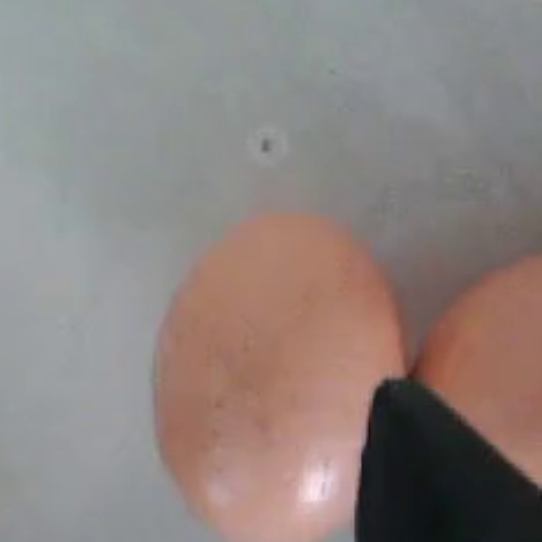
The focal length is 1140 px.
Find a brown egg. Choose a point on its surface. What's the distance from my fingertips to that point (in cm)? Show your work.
Where the fingertips would meet: pixel (139, 459), depth ≈ 12.0 cm
Brown egg: pixel (279, 341), depth ≈ 17.5 cm
Ahead = object depth - fingertip depth = 17.5 - 12.0 = 5.5 cm
Right of the fingertips ≈ 2.1 cm
Down from the fingertips ≈ -0.3 cm
Straight-line distance = sqrt(ahead^2 + right^2 + down^2) = sqrt(5.5^2 + 2.1^2 + (-0.3)^2) = 5.9 cm
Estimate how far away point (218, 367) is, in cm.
17.9
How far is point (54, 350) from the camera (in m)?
0.23
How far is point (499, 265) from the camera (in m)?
0.22
